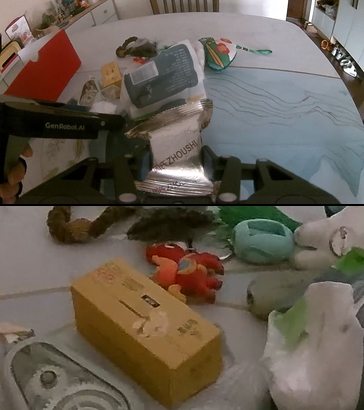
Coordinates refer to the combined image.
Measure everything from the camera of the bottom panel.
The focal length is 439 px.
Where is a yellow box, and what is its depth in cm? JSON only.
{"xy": [145, 330], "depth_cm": 18.0}
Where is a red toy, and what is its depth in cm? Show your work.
Position in the image: (186, 269)
Edges: (157, 266), (221, 284)
Span in pixels = sqrt((221 - 157)**2 + (284 - 266)**2) = 66 px
Real span ~ 3.7 cm
Distance = focal length * real span / span in pixels = 439 * 3.7 / 66 = 24.6 cm
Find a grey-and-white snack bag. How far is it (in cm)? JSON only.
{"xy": [358, 347], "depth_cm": 15.0}
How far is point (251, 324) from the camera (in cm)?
23.3
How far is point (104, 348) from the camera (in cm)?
19.9
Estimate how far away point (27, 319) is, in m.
0.211
